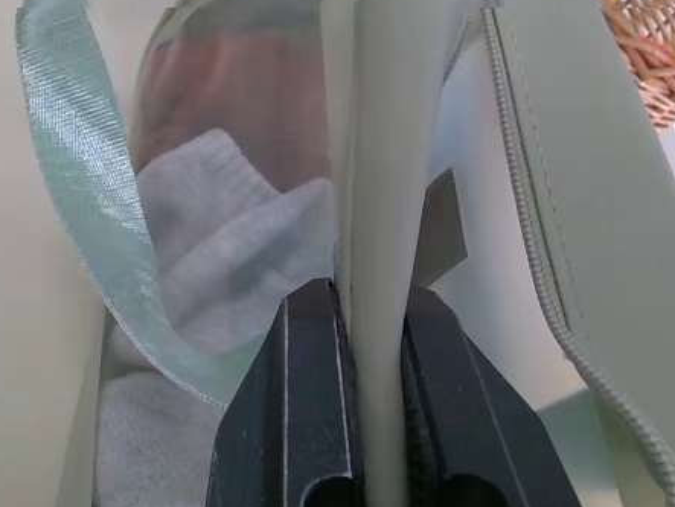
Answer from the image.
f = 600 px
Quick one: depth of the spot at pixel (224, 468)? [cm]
~5.9 cm

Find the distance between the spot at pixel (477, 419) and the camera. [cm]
~6.2 cm

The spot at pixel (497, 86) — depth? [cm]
~10.7 cm

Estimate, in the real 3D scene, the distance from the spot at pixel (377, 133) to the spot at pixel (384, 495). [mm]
~45 mm

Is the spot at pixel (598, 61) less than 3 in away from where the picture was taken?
no

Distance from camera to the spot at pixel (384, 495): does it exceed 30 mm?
yes

